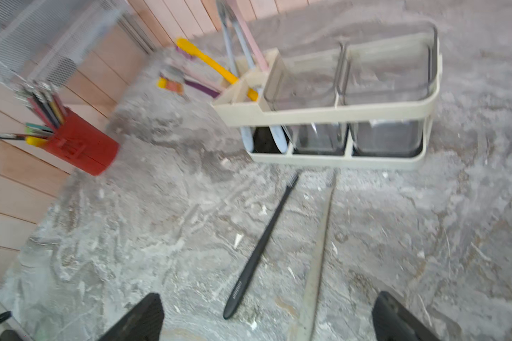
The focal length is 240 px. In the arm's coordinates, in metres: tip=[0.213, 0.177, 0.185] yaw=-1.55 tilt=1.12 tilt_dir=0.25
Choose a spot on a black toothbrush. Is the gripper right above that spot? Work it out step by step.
Black toothbrush: pixel (237, 293)
Where the gripper would land: (347, 331)
Error right in the picture ≈ -0.120 m
Error up in the picture ≈ 0.037 m
Picture right, in the arm's axes = (cos(yaw), sin(yaw)) = (cos(-1.55), sin(-1.55)) = (0.021, -1.000)
Picture up, in the arm's axes = (-sin(yaw), cos(yaw)) = (1.000, 0.021)
Move = error right * picture right + error up * picture up = -0.120 * (0.021, -1.000) + 0.037 * (1.000, 0.021) = (0.034, 0.121) m
Goal = tip + move = (0.213, 0.177) + (0.034, 0.121) = (0.247, 0.298) m
Distance to move = sqrt(0.034^2 + 0.121^2) = 0.126 m
Lined up (within 0.02 m)? 0.126 >= 0.02, so no
